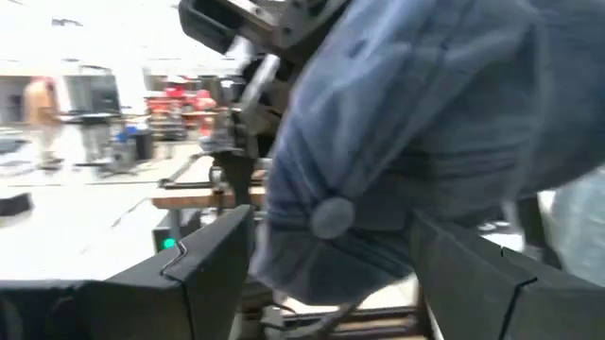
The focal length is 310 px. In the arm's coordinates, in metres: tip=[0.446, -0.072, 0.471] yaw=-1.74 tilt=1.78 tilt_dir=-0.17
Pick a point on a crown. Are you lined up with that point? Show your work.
Crown: pixel (406, 123)
Going straight down, the gripper lands at: (332, 225)
Error right in the picture ≈ 0.026 m
Error up in the picture ≈ 0.001 m
Picture right, in the arm's axes = (cos(yaw), sin(yaw)) = (cos(-1.74), sin(-1.74)) = (-0.168, -0.986)
Picture up, in the arm's axes = (-sin(yaw), cos(yaw)) = (0.986, -0.168)
Move = error right × picture right + error up × picture up = 0.026 × (-0.168, -0.986) + 0.001 × (0.986, -0.168) = (-0.003, -0.026) m
New position = tip + move = (0.446, -0.072) + (-0.003, -0.026) = (0.443, -0.098) m
Length of the move = √((-0.003)² + (-0.026)²) = 0.026 m
Lined up (within 0.02 m)? 0.026 ≥ 0.02, so no
